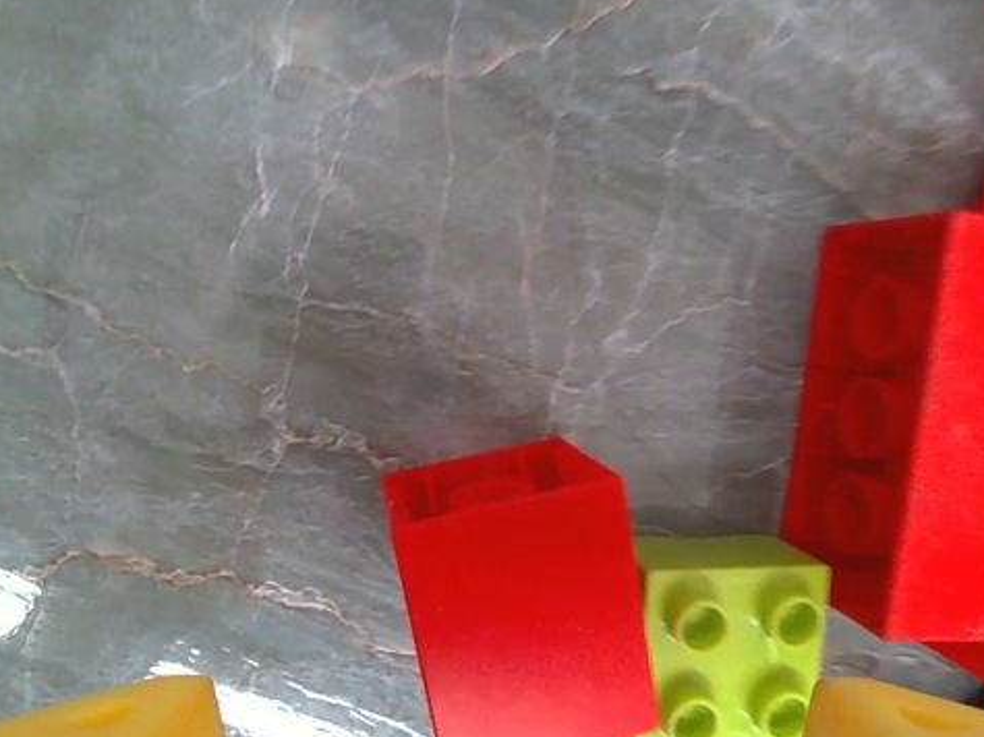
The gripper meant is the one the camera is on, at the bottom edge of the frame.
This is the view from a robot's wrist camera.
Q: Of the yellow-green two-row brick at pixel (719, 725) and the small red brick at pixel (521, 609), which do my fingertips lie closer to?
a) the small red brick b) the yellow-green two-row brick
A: a
